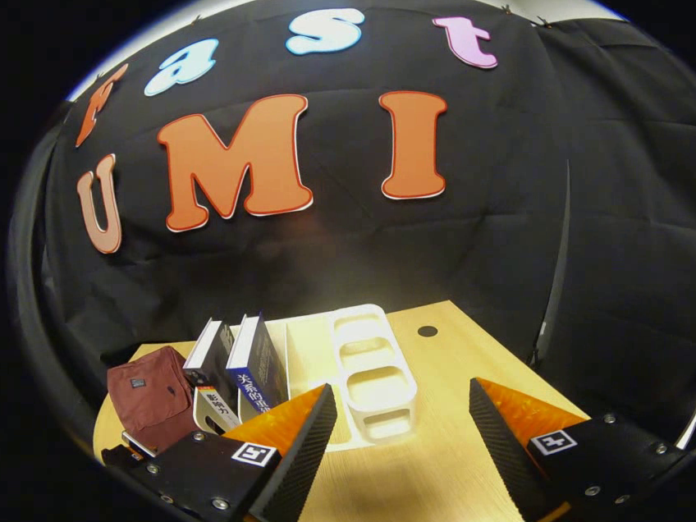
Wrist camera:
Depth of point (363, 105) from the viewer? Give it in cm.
48.4 cm.

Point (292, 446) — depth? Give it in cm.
7.6 cm.

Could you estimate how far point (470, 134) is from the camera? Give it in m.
0.537 m.

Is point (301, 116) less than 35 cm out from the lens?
No.

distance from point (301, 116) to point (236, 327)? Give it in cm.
49.4 cm.

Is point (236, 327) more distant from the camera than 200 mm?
Yes.

